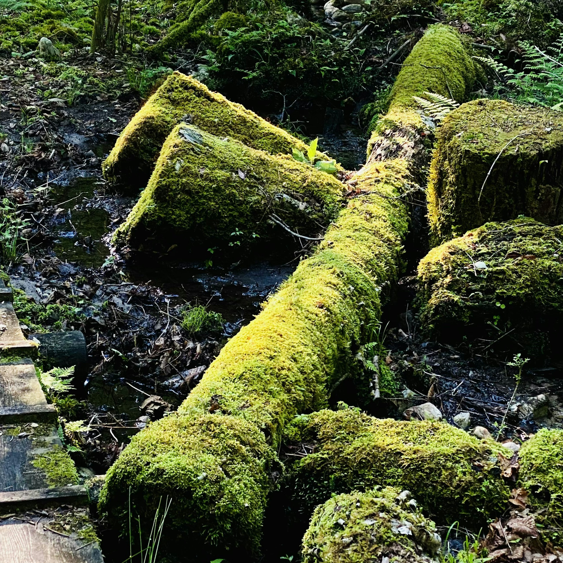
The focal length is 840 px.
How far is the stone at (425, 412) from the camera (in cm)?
469.5
